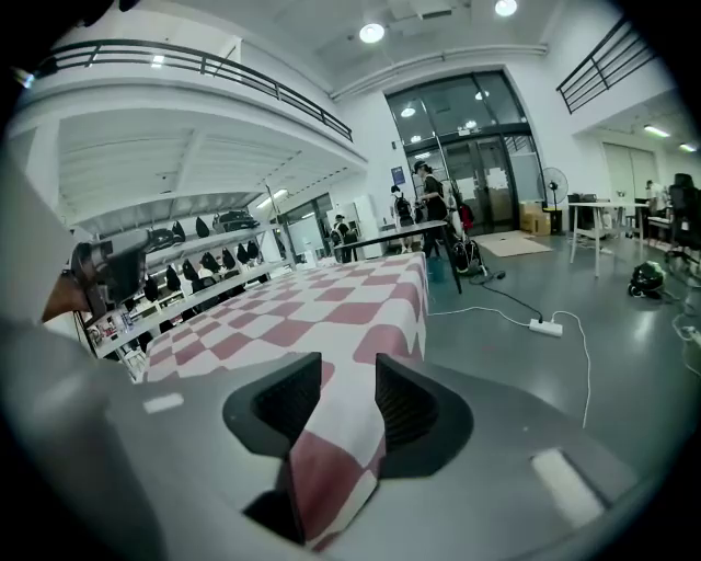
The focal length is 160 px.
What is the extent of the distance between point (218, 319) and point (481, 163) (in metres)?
5.298

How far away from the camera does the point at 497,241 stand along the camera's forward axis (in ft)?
8.921

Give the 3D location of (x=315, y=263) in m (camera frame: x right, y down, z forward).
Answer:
(-1.190, -0.388, 5.648)

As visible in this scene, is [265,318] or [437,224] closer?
[265,318]

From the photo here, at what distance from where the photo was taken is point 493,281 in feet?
4.815

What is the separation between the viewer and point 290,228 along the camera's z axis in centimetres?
603.0

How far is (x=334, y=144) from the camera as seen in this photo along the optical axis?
2719 millimetres

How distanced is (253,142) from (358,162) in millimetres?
2486

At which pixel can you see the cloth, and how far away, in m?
(330, 297), 0.357 m

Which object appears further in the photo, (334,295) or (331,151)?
(331,151)

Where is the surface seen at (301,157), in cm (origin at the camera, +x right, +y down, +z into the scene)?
(-96.7, -233.9, 282.3)

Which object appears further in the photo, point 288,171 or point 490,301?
point 288,171

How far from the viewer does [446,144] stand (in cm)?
319.6

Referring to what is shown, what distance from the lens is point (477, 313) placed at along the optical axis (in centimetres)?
112.8

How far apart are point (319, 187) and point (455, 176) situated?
3940 mm

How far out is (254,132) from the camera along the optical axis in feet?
4.759

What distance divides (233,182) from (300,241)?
3.346 metres

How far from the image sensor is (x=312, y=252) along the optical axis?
563.4 cm
